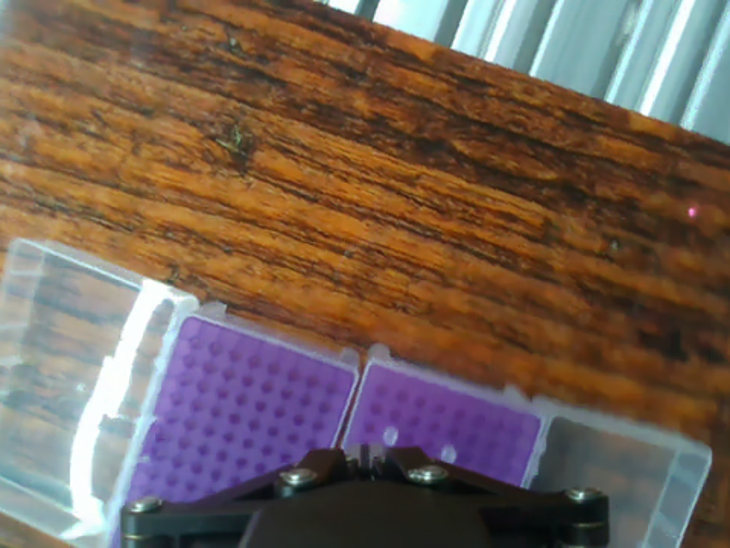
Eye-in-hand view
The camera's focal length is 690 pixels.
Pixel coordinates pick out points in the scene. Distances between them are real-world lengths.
Q: Next, the distance between the spot at (466, 270) and the spot at (368, 395). No need to be exact.
A: about 9 centimeters
Q: What is the depth value of the spot at (368, 395)? No need to be exact.
A: about 32 centimeters
Q: From the camera, how far is the spot at (301, 139)? No need to be exact.
A: about 36 centimeters
Q: What's the range from the camera to the spot at (636, 98)? No need to be exact.
A: about 35 centimeters
Q: Camera distance of the spot at (99, 288)? No need to be exact.
A: about 37 centimeters
Q: Check: the spot at (466, 270) nearer than 90 centimeters to camera? (yes/no)
A: yes
Q: In this picture, how far from the camera is the spot at (420, 206)? No need to be exact.
A: about 36 centimeters
